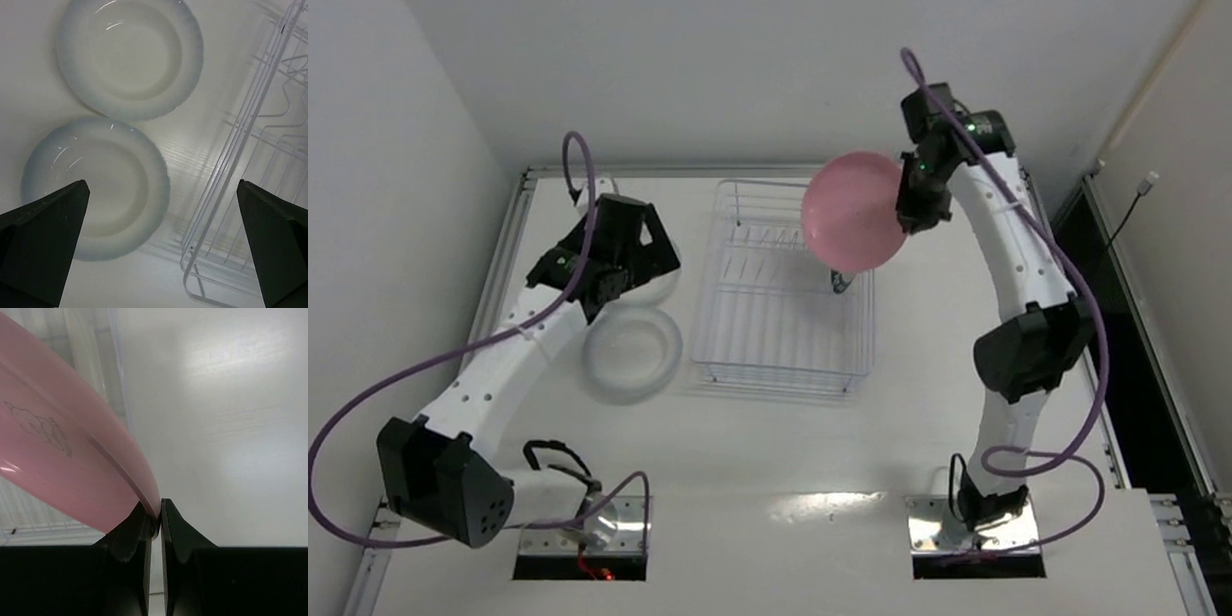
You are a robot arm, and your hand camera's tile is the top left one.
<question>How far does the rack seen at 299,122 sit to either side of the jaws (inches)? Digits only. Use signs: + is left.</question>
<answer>-8.2</answer>
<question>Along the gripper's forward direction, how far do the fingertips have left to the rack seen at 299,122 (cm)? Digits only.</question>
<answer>21.1</answer>
